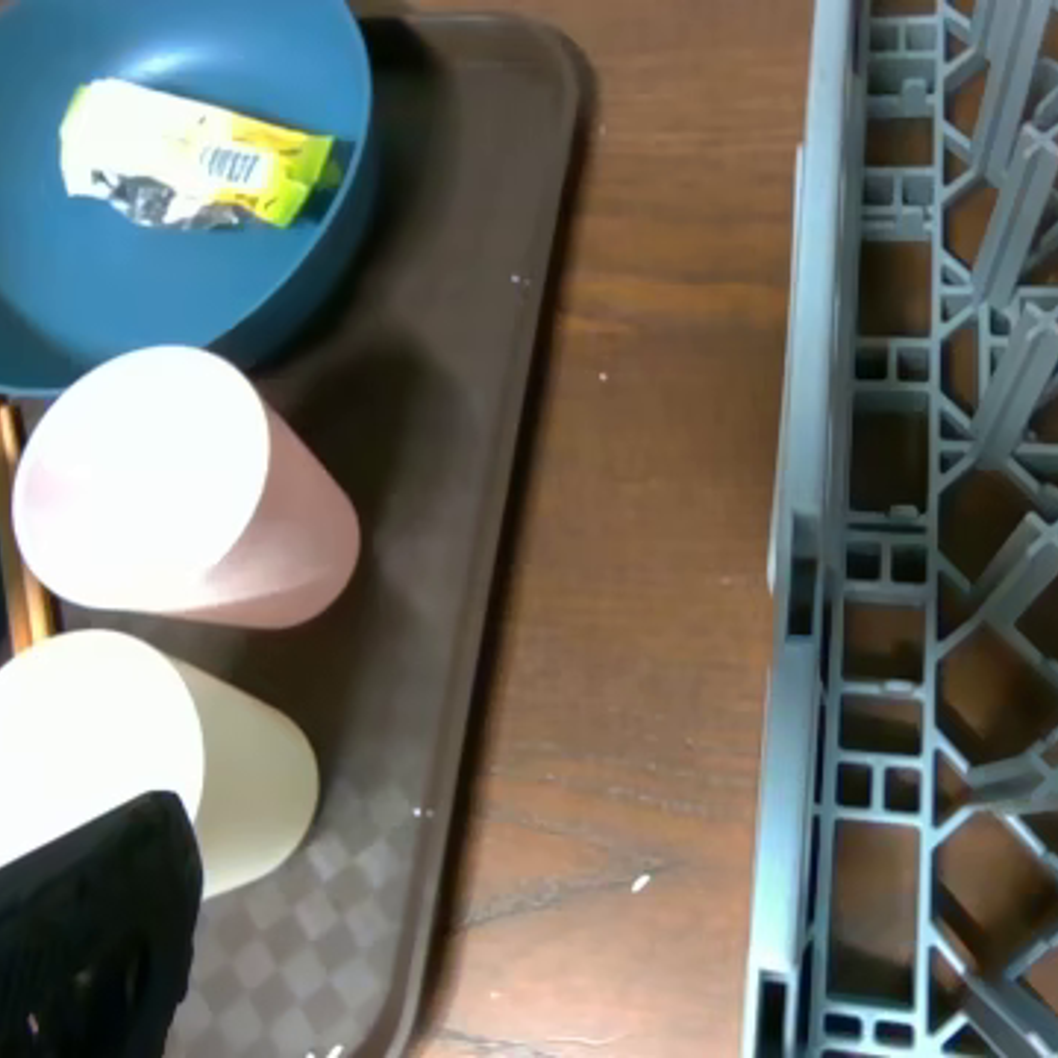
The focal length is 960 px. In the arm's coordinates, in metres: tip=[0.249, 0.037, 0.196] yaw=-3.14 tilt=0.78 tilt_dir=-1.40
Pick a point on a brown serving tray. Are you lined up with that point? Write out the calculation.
Brown serving tray: pixel (404, 383)
Where the gripper would land, going straight down: (734, 869)
Error right in the picture ≈ -0.126 m
Error up in the picture ≈ 0.167 m
Picture right, in the arm's axes = (cos(yaw), sin(yaw)) = (cos(-3.14), sin(-3.14)) = (-1.000, -0.002)
Picture up, in the arm's axes = (-sin(yaw), cos(yaw)) = (0.002, -1.000)
Move = error right × picture right + error up × picture up = -0.126 × (-1.000, -0.002) + 0.167 × (0.002, -1.000) = (0.126, -0.167) m
Goal = tip + move = (0.249, 0.037) + (0.126, -0.167) = (0.375, -0.130) m
Distance to move = √(0.126² + (-0.167)²) = 0.209 m
Lined up (within 0.02 m)? 0.209 ≥ 0.02, so no
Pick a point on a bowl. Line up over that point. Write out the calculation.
Bowl: pixel (30, 283)
Where the gripper would land, going straight down: (734, 869)
Error right in the picture ≈ -0.288 m
Error up in the picture ≈ 0.219 m
Picture right, in the arm's axes = (cos(yaw), sin(yaw)) = (cos(-3.14), sin(-3.14)) = (-1.000, -0.002)
Picture up, in the arm's axes = (-sin(yaw), cos(yaw)) = (0.002, -1.000)
Move = error right × picture right + error up × picture up = -0.288 × (-1.000, -0.002) + 0.219 × (0.002, -1.000) = (0.288, -0.218) m
Goal = tip + move = (0.249, 0.037) + (0.288, -0.218) = (0.537, -0.181) m
Distance to move = √(0.288² + (-0.218)²) = 0.361 m
Already lined up (within 0.02 m)? 0.361 ≥ 0.02, so no
